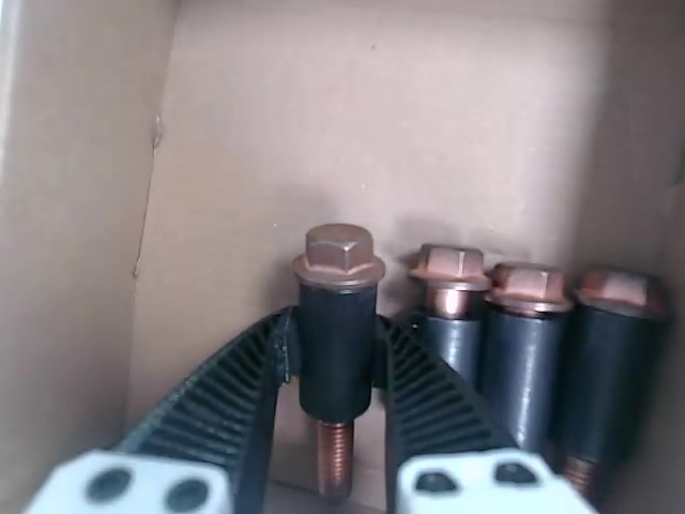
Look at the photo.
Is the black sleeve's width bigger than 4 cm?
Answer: no
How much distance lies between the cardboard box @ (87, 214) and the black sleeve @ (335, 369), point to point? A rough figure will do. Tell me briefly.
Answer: Just about 8 cm.
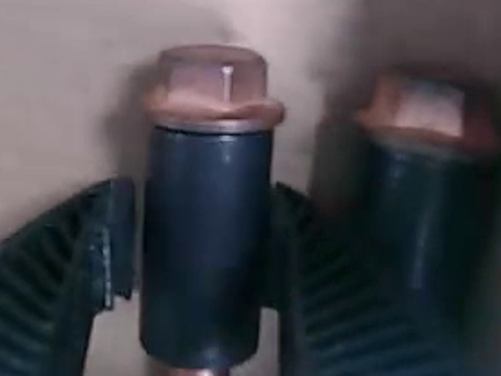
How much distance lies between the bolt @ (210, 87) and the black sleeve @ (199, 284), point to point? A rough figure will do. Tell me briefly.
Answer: Just about 3 cm.
